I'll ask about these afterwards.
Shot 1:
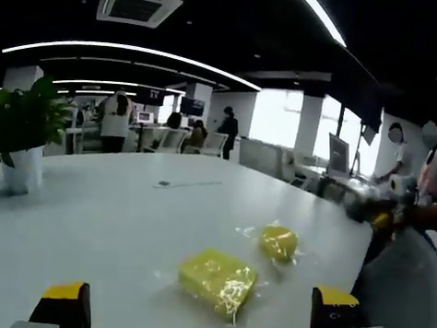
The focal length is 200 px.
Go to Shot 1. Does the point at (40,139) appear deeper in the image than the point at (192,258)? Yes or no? Yes
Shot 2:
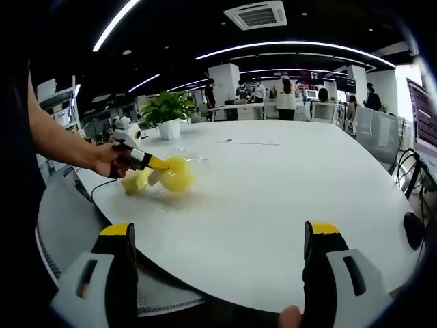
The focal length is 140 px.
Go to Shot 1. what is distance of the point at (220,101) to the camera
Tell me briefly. The camera is 19.8 feet from the point at (220,101).
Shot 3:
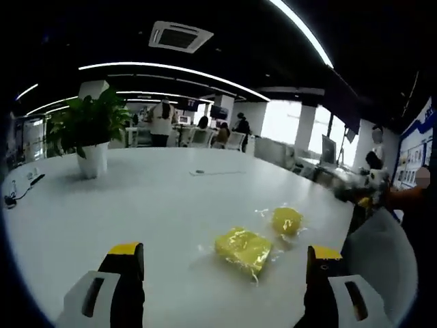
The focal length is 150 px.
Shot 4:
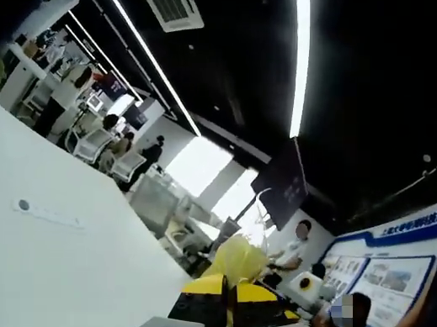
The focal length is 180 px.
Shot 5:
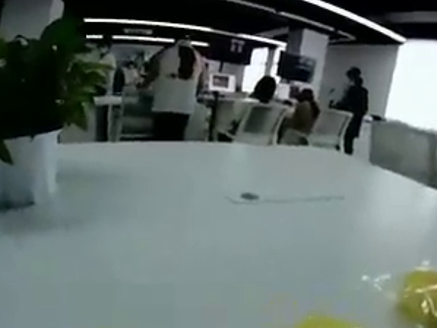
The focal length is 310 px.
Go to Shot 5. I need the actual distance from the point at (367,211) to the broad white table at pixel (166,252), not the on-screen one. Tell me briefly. The distance is about 1.5 feet.
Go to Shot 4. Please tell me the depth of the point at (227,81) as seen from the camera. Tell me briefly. Around 9.3 feet.
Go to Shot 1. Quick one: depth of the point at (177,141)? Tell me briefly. I'd say 8.9 feet.
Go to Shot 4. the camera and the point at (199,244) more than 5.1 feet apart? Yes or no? Yes
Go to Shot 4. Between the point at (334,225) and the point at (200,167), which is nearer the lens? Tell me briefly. Going with the point at (334,225).
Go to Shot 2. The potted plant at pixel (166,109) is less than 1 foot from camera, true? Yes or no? No
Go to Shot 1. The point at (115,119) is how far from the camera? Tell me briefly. I'd say 7.8 feet.
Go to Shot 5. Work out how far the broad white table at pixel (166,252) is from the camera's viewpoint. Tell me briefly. I'd estimate 1.3 feet.
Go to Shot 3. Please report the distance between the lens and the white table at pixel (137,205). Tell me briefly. 1.0 feet.
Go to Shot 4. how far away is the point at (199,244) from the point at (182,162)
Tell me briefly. Somewhere around 10.9 feet.
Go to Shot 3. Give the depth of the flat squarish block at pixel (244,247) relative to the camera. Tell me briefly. Its depth is about 0.7 feet.
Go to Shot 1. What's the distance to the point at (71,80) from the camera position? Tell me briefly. I'd say 13.7 feet.
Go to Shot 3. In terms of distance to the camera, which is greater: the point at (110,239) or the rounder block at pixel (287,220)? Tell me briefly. The rounder block at pixel (287,220).
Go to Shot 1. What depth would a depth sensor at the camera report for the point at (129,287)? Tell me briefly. Maybe 0.6 feet.
